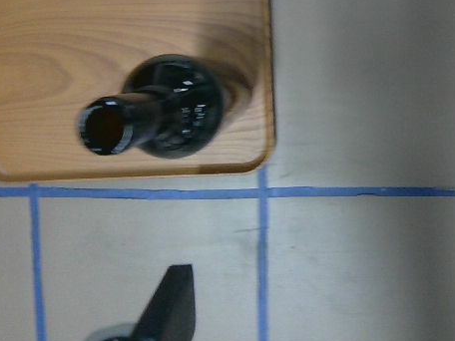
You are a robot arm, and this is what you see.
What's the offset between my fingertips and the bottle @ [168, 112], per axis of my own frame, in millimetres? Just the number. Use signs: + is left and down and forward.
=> 89, -43, 121
